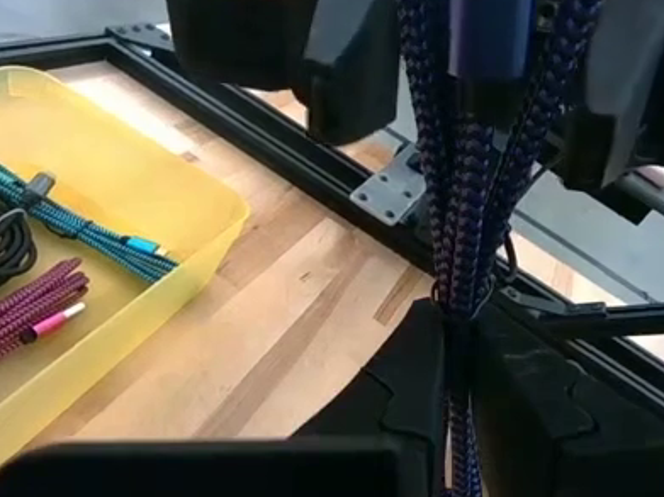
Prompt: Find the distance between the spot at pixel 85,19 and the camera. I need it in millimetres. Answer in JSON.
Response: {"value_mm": 2416}

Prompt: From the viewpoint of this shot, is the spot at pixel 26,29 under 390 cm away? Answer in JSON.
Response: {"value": true}

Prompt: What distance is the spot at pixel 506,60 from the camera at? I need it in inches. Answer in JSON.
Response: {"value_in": 2.7}

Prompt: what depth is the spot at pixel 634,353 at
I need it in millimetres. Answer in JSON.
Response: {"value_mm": 512}

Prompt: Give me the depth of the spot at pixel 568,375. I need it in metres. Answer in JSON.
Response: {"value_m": 0.071}

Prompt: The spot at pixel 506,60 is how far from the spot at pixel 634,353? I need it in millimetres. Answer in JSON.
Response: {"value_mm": 538}

